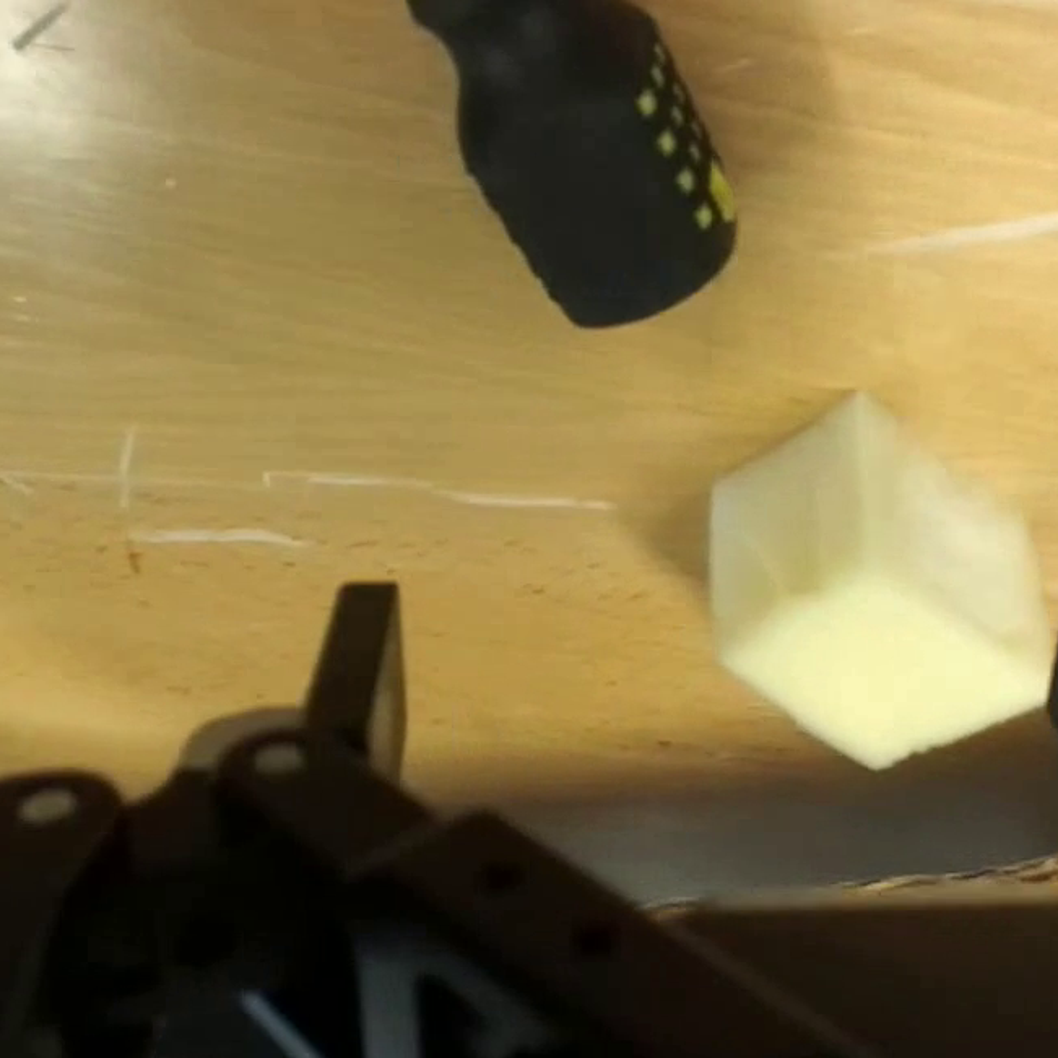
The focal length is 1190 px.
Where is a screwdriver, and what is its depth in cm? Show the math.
Pixel: (597, 163)
Edges: (476, 183), (685, 86)
Span in the image = √((685 - 476)² + (183 - 86)²) = 230 px
True span ≈ 3.1 cm
Distance = focal length · true span / span in the image = 1190 · 3.1 / 230 = 16.0 cm
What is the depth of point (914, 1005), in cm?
8.5
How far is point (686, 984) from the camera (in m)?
0.078
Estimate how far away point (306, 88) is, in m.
0.192
